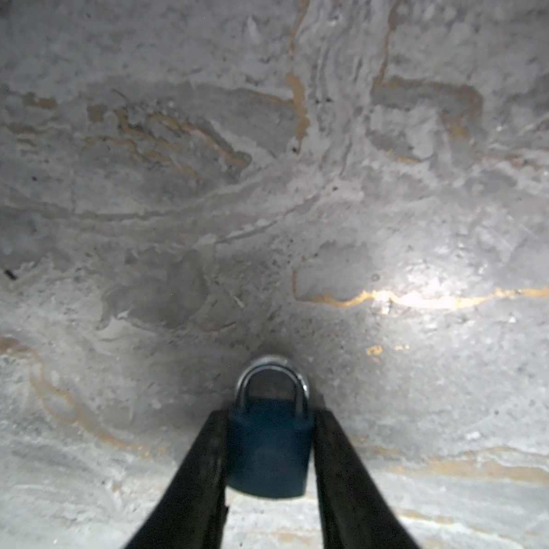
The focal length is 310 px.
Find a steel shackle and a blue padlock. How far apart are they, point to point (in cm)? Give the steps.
Steel shackle: pixel (275, 363), depth ~ 9.1 cm
Blue padlock: pixel (268, 424), depth ~ 8.5 cm
Difference across the image ~ 1.4 cm
Depth difference = 9.1 - 8.5 = 0.6 cm
Straight-line distance = sqrt(difference across the image**2 + depth difference**2) = sqrt(1.4**2 + 0.6**2) = 1.5 cm
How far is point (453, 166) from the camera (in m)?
0.075
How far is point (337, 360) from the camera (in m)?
0.090
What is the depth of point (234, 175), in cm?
7.8
